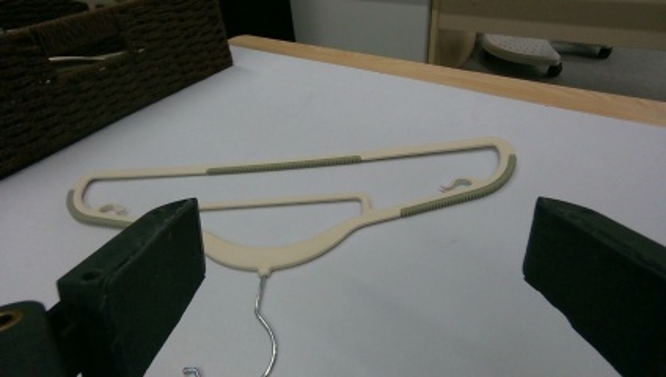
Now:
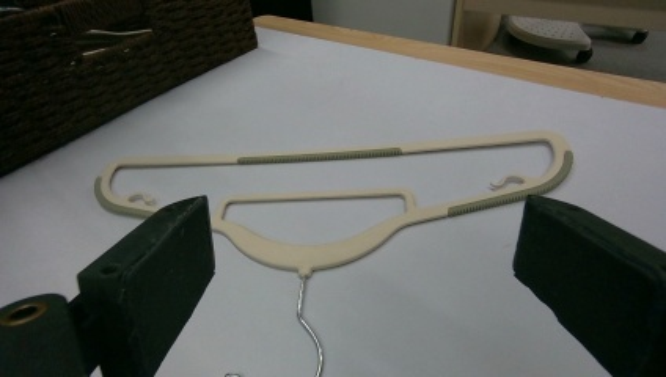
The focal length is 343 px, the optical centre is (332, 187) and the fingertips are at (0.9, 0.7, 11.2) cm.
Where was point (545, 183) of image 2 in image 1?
[490, 184]
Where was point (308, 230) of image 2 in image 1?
[270, 233]
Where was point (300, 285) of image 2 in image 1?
[259, 284]
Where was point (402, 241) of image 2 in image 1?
[359, 240]
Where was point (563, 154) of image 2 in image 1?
[507, 158]
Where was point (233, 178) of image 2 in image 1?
[202, 187]
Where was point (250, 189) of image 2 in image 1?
[218, 197]
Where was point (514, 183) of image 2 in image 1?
[462, 184]
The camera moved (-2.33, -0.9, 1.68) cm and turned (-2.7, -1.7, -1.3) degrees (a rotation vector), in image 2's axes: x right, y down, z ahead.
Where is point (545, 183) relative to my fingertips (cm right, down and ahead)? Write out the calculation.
Same point in image 1: (490, 184)
Lens distortion: small
Corrected for the turn = (490, 184) rotated by (2.7, 1.7, 1.3) degrees = (503, 171)
Disparity in x = 503 - 545 = -42 px
Pixels from centre = 503 - 332 = 171 px
Depth = (focal length × move right - pixels from centre × move ahead) / disparity = (343 × (-2.33) - 171 × 1.68) / (-42) = (-799.19 - 287.28) / (-42) = -1086.47 / (-42) = 25.9 cm
Right of the camera ≈ 16.2 cm
Down from the camera ≈ -0.4 cm
Offset = (right, down, depth) - fingertips = (16.2, -0.4, 25.9) - (0.9, 0.7, 11.2) = (15.3, -1.1, 14.7) cm
Would the fingertips close on that exact spot? no
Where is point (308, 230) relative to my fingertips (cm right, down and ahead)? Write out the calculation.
Same point in image 1: (270, 233)
Lens distortion: small
Corrected for the turn = (270, 233) rotated by (2.7, 1.7, 1.3) degrees = (280, 215)
Disparity in x = 280 - 308 = -28 px
Pixels from centre = 280 - 332 = -52 px
Depth = (focal length × move right - pixels from centre × move ahead) / disparity = (343 × (-2.33) - (-52) × 1.68) / (-28) = (-799.19 - (-87.36)) / (-28) = -711.83 / (-28) = 25.4 cm
Right of the camera = (x - centre x) × depth / focal length = (308 - 332) × 25.4 / 343 = -1.8 cm
Down from the camera = (y - centre y) × depth / focal length = (230 - 187) × 25.4 / 343 = 3.2 cm
Offset = (right, down, depth) - fingertips = (-1.8, 3.2, 25.4) - (0.9, 0.7, 11.2) = (-2.7, 2.5, 14.2) cm
Would the fingertips close on that exact spot? no
